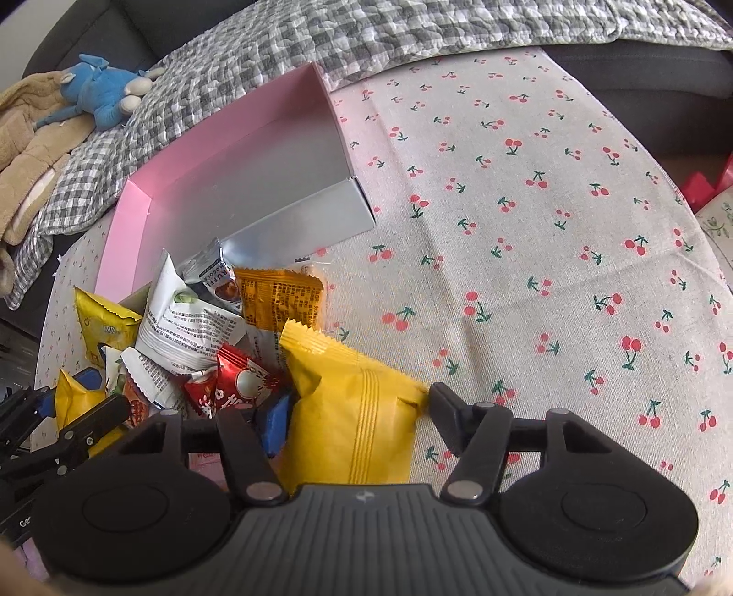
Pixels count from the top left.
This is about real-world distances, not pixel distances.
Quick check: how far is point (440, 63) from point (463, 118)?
107mm
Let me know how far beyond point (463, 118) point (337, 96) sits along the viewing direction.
66mm
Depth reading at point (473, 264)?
183mm
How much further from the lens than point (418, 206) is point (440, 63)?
62mm
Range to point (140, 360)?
167mm
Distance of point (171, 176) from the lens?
329mm
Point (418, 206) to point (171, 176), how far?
299mm
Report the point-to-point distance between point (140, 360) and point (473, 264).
200mm
